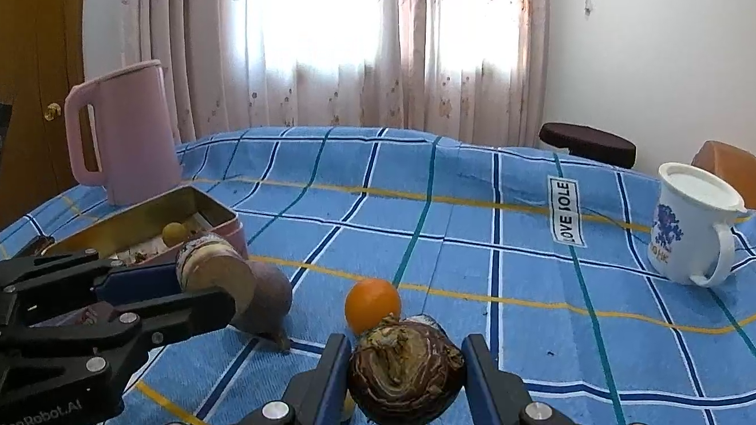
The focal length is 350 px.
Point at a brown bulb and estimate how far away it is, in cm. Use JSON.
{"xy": [406, 380], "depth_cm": 10.1}
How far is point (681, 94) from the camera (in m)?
1.518
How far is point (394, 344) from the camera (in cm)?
10.8
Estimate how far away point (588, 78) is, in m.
1.952
